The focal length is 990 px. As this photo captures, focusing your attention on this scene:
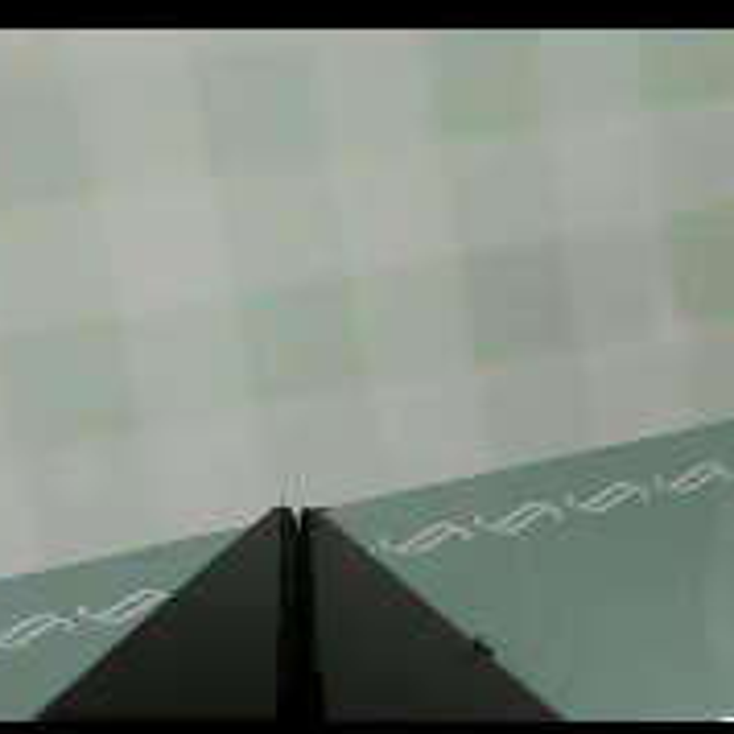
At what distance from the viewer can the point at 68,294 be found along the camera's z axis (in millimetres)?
312

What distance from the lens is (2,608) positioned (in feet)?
1.020

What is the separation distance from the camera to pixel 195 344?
12.72 inches

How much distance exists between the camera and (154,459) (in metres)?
0.321

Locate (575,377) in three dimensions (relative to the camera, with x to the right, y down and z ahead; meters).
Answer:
(0.074, 0.004, 0.358)

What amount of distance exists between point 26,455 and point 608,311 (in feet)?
0.678

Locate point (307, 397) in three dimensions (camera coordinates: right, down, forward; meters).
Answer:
(-0.020, 0.010, 0.333)

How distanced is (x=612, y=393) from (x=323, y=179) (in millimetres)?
129

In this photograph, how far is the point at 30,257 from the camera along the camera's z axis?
0.308 m

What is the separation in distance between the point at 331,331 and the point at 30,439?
4.11 inches

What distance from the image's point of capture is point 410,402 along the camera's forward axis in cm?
34.3

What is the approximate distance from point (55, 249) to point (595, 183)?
188 millimetres

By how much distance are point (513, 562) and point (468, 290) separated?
98 mm

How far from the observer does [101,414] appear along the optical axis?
316 millimetres

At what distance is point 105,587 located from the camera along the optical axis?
12.55 inches

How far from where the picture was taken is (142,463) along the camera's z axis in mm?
320

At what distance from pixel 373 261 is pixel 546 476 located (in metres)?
0.099

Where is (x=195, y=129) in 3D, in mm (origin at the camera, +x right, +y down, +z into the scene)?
(-55, -77, 320)
